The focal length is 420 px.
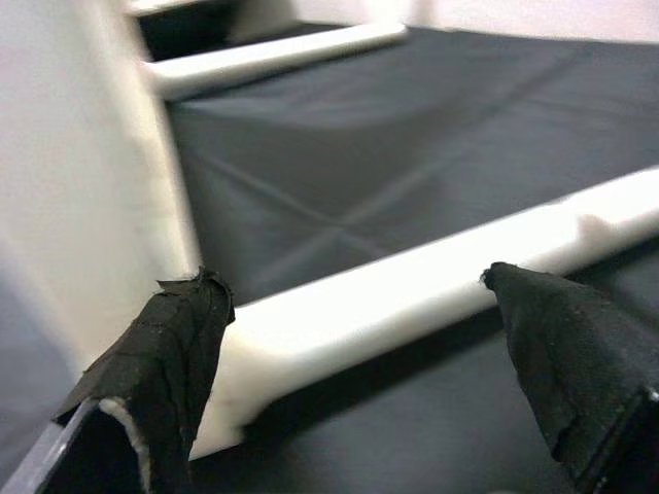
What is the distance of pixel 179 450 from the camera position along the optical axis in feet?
0.232

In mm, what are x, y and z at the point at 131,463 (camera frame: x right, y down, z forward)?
(-30, 34, 62)

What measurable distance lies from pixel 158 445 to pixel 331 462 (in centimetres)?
9.7

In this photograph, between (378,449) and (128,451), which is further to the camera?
(378,449)

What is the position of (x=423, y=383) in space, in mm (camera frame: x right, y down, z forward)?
(36, 54, 158)

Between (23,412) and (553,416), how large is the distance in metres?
0.201

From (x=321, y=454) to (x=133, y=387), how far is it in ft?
0.348

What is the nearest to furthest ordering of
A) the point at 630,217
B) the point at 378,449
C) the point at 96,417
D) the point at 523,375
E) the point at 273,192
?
the point at 96,417
the point at 523,375
the point at 378,449
the point at 630,217
the point at 273,192

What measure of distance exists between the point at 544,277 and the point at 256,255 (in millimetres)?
178

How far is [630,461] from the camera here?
0.196 ft

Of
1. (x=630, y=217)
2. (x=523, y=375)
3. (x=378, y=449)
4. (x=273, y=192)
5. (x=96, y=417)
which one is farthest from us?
(x=273, y=192)

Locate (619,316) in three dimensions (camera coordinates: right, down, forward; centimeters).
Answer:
(5.0, 1.3, 7.0)

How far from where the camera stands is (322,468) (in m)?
0.144

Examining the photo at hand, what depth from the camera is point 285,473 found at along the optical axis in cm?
14.3

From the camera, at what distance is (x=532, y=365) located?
83 mm

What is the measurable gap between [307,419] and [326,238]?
0.370 ft

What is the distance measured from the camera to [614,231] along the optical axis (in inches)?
7.20

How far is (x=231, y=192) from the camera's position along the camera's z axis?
30.7 centimetres

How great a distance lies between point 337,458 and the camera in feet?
0.480

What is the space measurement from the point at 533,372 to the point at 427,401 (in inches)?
3.05

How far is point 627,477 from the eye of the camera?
2.37 inches

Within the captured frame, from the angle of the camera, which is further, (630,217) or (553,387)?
(630,217)

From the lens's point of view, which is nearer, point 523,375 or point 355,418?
point 523,375
